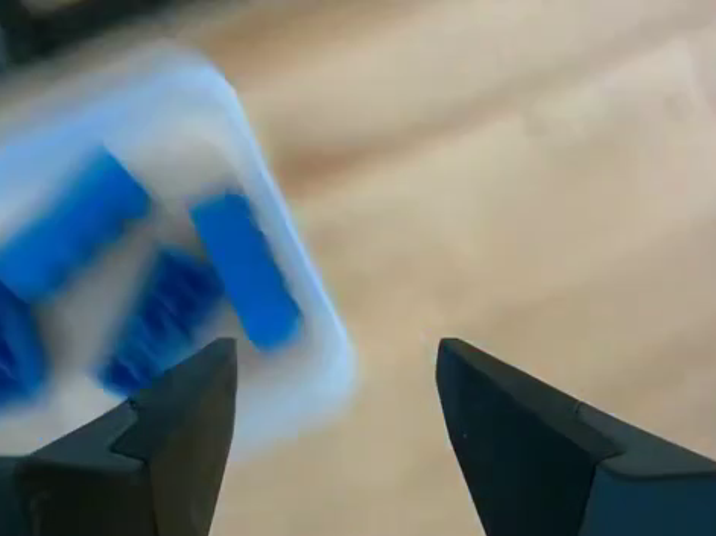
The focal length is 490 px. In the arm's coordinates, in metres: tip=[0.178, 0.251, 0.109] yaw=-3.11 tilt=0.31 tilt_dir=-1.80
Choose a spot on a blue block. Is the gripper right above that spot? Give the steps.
Blue block: at (228, 230)
Spot straight below the gripper: (303, 306)
Error right in the picture ≈ -0.032 m
Error up in the picture ≈ 0.033 m
Picture right, in the arm's axes = (cos(yaw), sin(yaw)) = (cos(-3.11), sin(-3.11)) = (-1.000, -0.032)
Picture up, in the arm's axes = (-sin(yaw), cos(yaw)) = (0.032, -1.000)
Move = error right · picture right + error up · picture up = -0.032 · (-1.000, -0.032) + 0.033 · (0.032, -1.000) = (0.033, -0.032) m
Goal = tip + move = (0.178, 0.251) + (0.033, -0.032) = (0.211, 0.219) m
Distance to move = √(0.033² + (-0.032)²) = 0.046 m
Lined up (within 0.02 m)? 0.046 ≥ 0.02, so no
